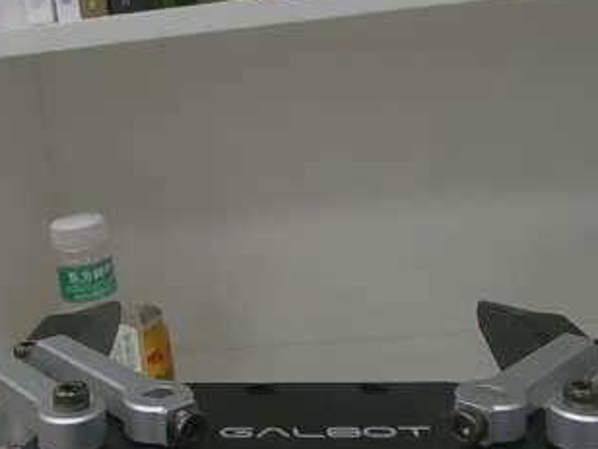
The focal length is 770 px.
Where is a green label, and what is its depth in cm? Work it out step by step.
Position in the image: (84, 284)
Endpoints: (61, 287), (113, 277)
Apparent size = sqrt((113 - 61)^2 + (287 - 277)^2) = 53 px
Physical size: about 3.7 cm
Distance from the camera = focal length * physical size / apparent size = 770 * 3.7 / 53 = 53.8 cm
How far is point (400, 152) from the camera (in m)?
0.735
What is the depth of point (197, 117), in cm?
74.9
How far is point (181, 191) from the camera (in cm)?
76.4
